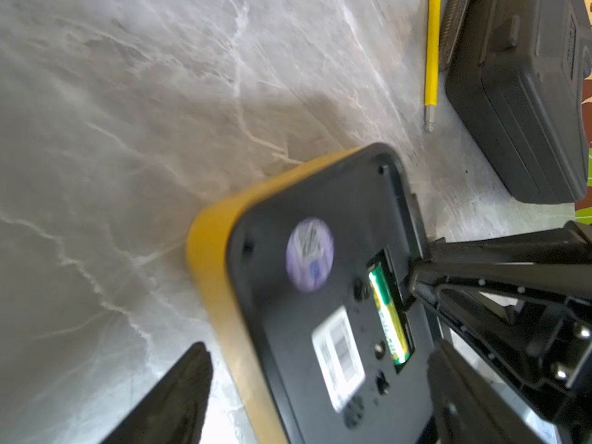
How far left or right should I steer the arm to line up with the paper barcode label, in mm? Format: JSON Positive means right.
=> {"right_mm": 6}
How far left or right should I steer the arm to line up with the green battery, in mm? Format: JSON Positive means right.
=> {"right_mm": 36}
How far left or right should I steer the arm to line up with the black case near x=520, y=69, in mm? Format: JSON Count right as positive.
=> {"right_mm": 144}
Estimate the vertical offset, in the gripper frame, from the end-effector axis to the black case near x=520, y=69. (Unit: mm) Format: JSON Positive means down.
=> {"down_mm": -59}
